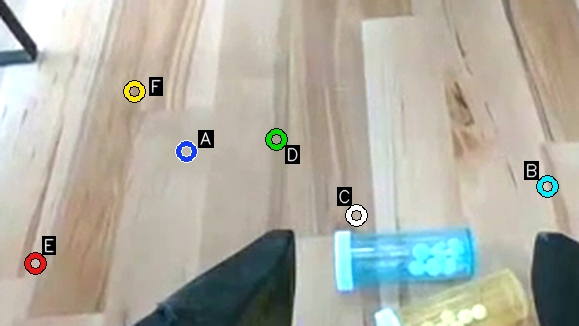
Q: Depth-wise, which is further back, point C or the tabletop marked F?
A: The tabletop marked F.
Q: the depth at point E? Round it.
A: Estimated at 33 cm.
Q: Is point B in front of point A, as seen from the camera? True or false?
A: true
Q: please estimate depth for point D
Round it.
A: Approximately 34 cm.
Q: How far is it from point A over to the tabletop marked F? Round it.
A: About 6 cm, straight-line.
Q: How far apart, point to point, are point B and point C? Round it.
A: Just about 10 cm.
